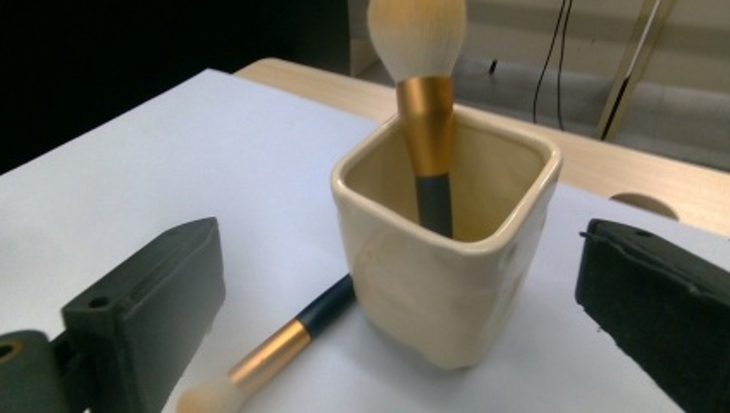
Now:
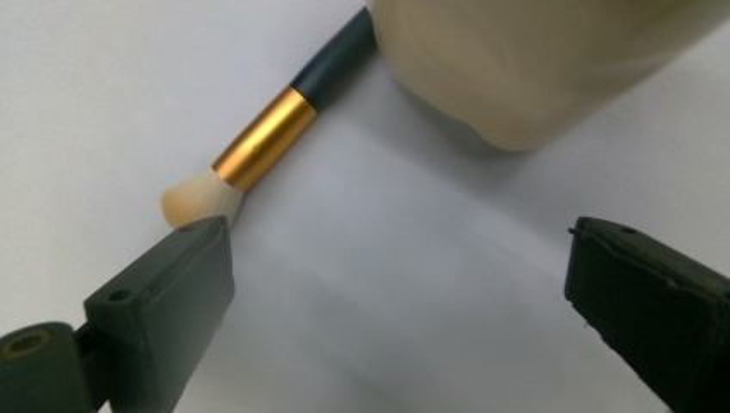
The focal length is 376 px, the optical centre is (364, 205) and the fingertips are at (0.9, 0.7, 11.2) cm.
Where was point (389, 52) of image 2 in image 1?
[362, 299]
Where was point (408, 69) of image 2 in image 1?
[374, 309]
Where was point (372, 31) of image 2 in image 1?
[352, 287]
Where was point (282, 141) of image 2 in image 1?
[283, 358]
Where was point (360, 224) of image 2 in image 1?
out of view
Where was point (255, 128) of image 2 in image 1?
[265, 346]
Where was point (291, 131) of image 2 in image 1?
[291, 351]
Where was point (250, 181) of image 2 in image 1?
[254, 388]
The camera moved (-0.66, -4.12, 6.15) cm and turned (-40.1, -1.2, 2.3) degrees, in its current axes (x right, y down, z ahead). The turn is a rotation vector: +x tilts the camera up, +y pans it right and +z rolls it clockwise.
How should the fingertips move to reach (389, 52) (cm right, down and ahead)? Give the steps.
In image 1: (362, 299)
Lens distortion: small
Without the rotation = (362, 299) rotated by (40.1, 1.2, -2.3) degrees = (369, 21)
Disparity in y = 21 - 52 = -31 px
Pixels from centre = 21 - 205 = -184 px
Depth = (focal length × move down - pixels from centre × move ahead) / disparity = (376 × (-4.12) - (-184) × 6.15) / (-31) = (-1549.12 - (-1131.6)) / (-31) = -417.52 / (-31) = 13.5 cm
Right of the camera = (x - centre x) × depth / focal length = (389 - 364) × 13.5 / 376 = 0.9 cm
Down from the camera = (y - centre y) × depth / focal length = (52 - 205) × 13.5 / 376 = -5.5 cm
From the fingertips = (right, down, depth) - fingertips = (0.9, -5.5, 13.5) - (0.9, 0.7, 11.2) = (0.0, -6.2, 2.3) cm
If I closed now, would that point be between the fingertips? no
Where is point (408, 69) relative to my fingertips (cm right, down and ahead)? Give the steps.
In image 1: (374, 309)
Lens distortion: small
Without the rotation = (374, 309) rotated by (40.1, 1.2, -2.3) degrees = (382, 32)
Disparity in y = 32 - 69 = -37 px
Pixels from centre = 32 - 205 = -173 px
Depth = (focal length × move down - pixels from centre × move ahead) / disparity = (376 × (-4.12) - (-173) × 6.15) / (-37) = (-1549.12 - (-1063.95)) / (-37) = -485.17 / (-37) = 13.1 cm
Right of the camera = (x - centre x) × depth / focal length = (408 - 364) × 13.1 / 376 = 1.5 cm
Down from the camera = (y - centre y) × depth / focal length = (69 - 205) × 13.1 / 376 = -4.7 cm
From the fingertips = (right, down, depth) - fingertips = (1.5, -4.7, 13.1) - (0.9, 0.7, 11.2) = (0.6, -5.4, 1.9) cm
If I closed now, would that point be between the fingertips? no
